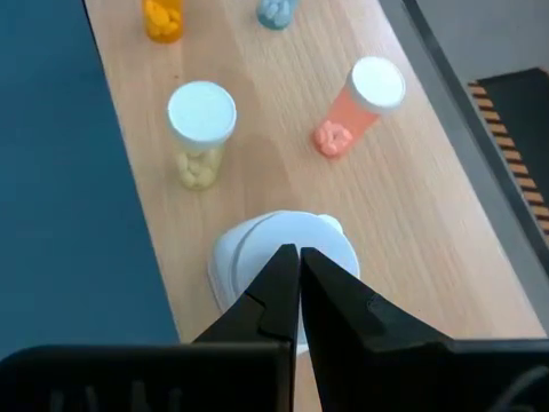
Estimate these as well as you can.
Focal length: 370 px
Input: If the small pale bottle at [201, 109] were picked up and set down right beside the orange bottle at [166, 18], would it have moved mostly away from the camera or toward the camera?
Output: Away from the camera.
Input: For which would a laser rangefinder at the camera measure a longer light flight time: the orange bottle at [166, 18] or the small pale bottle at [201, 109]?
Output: The orange bottle.
